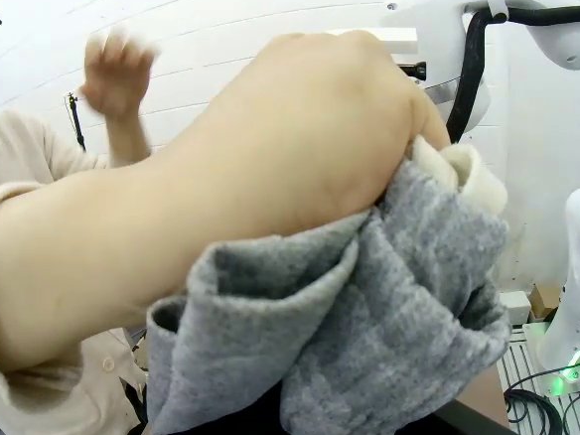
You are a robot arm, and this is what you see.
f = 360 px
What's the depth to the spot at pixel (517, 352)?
689 mm or so.
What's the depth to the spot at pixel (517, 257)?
1691 mm or so.
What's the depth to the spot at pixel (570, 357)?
555 mm or so.
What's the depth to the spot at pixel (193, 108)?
1776 mm or so.
